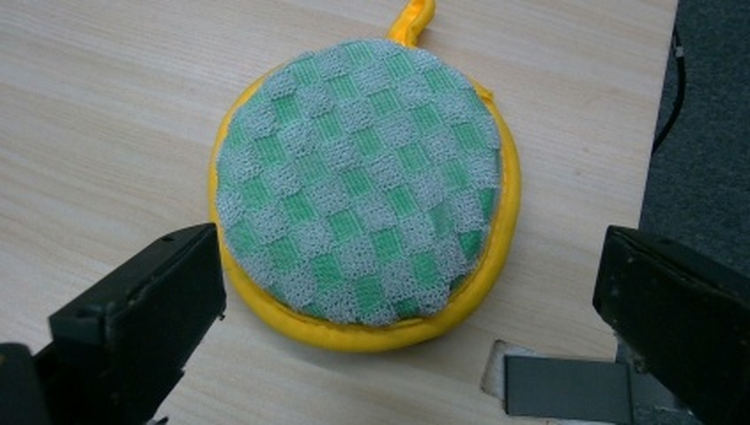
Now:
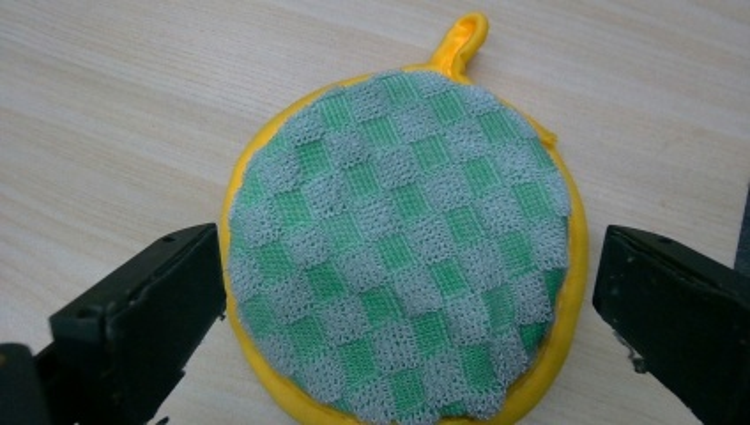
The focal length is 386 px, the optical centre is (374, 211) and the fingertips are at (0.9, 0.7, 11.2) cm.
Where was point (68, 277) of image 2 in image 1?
[71, 229]
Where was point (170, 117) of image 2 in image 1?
[162, 90]
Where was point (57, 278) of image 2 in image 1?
[61, 231]
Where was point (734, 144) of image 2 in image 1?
[643, 100]
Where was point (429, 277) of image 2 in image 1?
[385, 200]
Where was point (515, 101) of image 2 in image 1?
[462, 69]
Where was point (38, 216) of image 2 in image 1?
[42, 178]
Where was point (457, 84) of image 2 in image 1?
[406, 48]
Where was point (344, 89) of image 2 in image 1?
[312, 53]
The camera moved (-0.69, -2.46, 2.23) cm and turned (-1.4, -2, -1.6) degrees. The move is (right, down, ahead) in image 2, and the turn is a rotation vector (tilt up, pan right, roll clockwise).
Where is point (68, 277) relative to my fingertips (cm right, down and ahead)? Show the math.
In image 1: (71, 229)
Lens distortion: small
Corrected for the turn = (71, 229) rotated by (1.4, 2, 1.6) degrees = (92, 211)
Disparity in y = 211 − 277 = -66 px
Pixels from centre = 211 − 211 = 0 px
Depth = (focal length × move down − pixels from centre × move ahead) ÷ disparity = (386 × (-2.46) − 0 × 2.23) ÷ (-66) = (-949.56 − 0) ÷ (-66) = -949.56 ÷ (-66) = 14.4 cm
Right of the camera ≈ -11.6 cm
Down from the camera ≈ 2.5 cm
From the fingertips = (right, down, depth) − fingertips = (-11.6, 2.5, 14.4) − (0.9, 0.7, 11.2) = (-12.5, 1.8, 3.2) cm
Would the fingertips close on that exact spot? no
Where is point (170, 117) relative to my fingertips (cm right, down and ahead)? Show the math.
In image 1: (162, 90)
Lens distortion: small
Corrected for the turn = (162, 90) rotated by (1.4, 2, 1.6) degrees = (181, 76)
Disparity in y = 76 − 117 = -41 px
Pixels from centre = 76 − 211 = -135 px
Depth = (focal length × move down − pixels from centre × move ahead) ÷ disparity = (386 × (-2.46) − (-135) × 2.23) ÷ (-41) = (-949.56 − (-301.05)) ÷ (-41) = -648.51 ÷ (-41) = 15.8 cm
Right of the camera = (x − centre x) × depth ÷ focal length = (170 − 374) × 15.8 ÷ 386 = -8.4 cm
Down from the camera = (y − centre y) × depth ÷ focal length = (117 − 211) × 15.8 ÷ 386 = -3.8 cm
From the fingertips = (right, down, depth) − fingertips = (-8.4, -3.8, 15.8) − (0.9, 0.7, 11.2) = (-9.3, -4.5, 4.6) cm
Would the fingertips close on that exact spot? no
